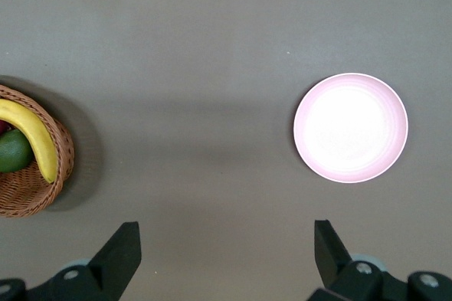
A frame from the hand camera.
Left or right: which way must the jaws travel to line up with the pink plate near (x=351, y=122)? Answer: Right
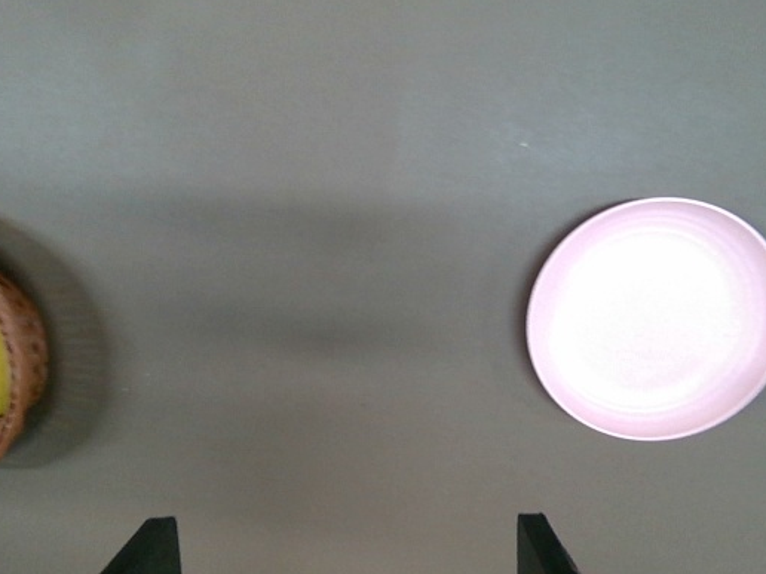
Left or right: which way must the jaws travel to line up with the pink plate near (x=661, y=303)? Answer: Right
